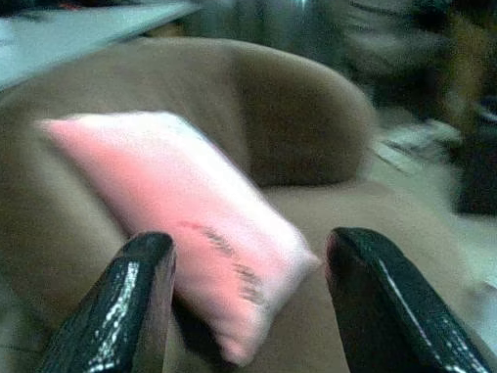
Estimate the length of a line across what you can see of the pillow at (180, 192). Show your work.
Physical size ≈ 35.0 cm
Edge pixels: (119, 115), (274, 310)
Size in pixels = √((274 − 119)² + (310 − 115)²) = 249 px
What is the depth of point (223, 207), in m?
0.541
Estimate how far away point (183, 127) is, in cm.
65.2
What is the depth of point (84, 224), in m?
0.446
